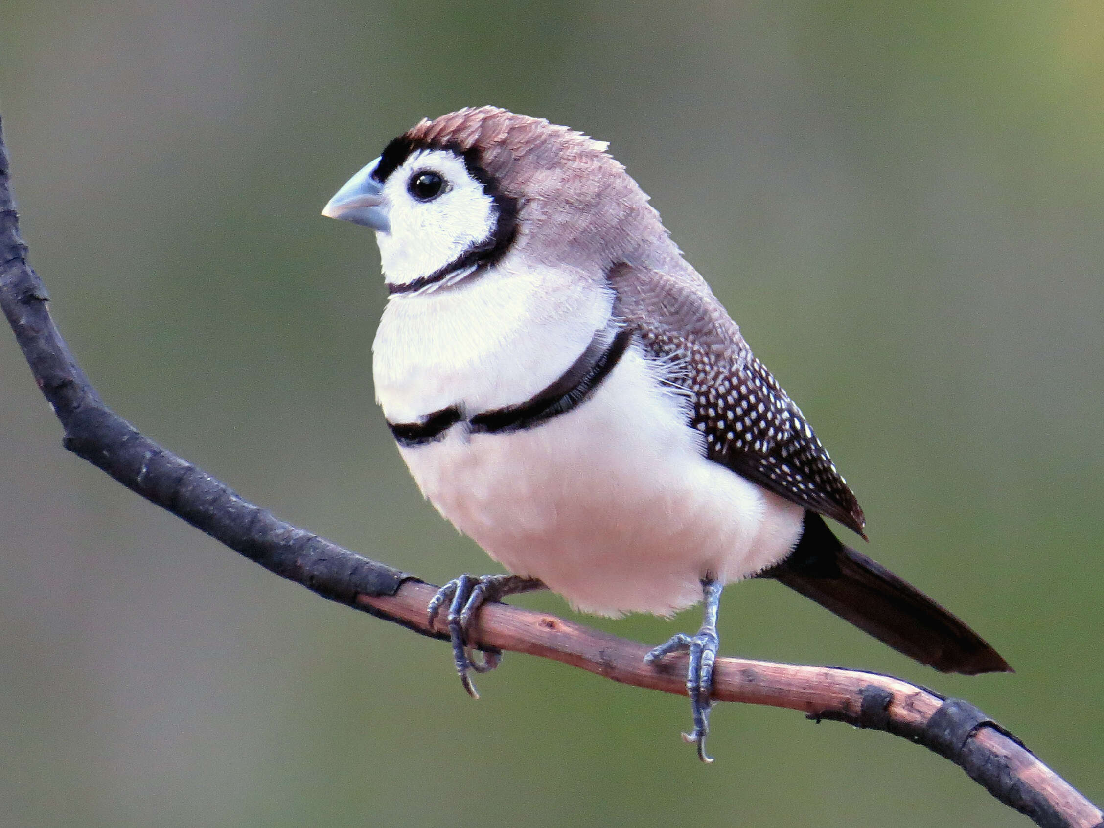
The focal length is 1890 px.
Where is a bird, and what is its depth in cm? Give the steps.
Location: (598, 404)
Edge pixels: (378, 161), (941, 669)
Size in the image = sqrt((941 - 378)^2 + (669 - 161)^2) = 758 px
Real size: about 8.4 cm
Depth = focal length * real size / size in the image = 1890 * 8.4 / 758 = 20.9 cm
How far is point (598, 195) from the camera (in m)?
0.212
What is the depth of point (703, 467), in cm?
21.1
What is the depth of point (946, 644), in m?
0.234
